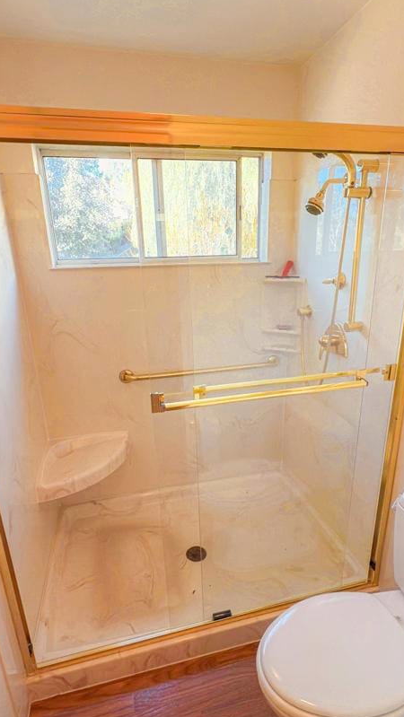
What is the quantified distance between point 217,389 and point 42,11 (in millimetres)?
1573

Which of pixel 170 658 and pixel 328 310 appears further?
pixel 328 310

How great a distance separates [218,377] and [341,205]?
0.93m

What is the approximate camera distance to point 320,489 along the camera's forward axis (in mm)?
1955

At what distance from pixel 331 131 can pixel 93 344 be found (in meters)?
1.43

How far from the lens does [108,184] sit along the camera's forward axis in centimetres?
188

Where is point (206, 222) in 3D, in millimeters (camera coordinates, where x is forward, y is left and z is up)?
(1820, -25, 632)

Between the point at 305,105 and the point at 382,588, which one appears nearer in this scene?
the point at 382,588

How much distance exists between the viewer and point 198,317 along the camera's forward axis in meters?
1.92

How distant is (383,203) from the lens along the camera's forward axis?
1467mm

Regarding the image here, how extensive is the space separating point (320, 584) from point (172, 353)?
1225mm

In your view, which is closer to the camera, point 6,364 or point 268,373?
point 6,364

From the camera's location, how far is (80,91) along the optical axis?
5.78ft

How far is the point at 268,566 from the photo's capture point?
5.61ft

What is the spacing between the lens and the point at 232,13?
1509mm

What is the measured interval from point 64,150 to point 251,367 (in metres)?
1.33

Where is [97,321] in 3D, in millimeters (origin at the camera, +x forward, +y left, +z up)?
(2025, 547, 187)

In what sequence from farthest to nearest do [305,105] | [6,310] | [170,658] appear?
1. [305,105]
2. [6,310]
3. [170,658]

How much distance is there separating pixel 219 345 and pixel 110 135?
111 centimetres

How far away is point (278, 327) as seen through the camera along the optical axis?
2.04m

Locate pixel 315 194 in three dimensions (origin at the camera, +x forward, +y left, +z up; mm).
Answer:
(1691, -495, 709)

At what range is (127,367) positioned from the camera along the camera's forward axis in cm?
209

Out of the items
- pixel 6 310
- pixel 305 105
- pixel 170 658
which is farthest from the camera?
pixel 305 105
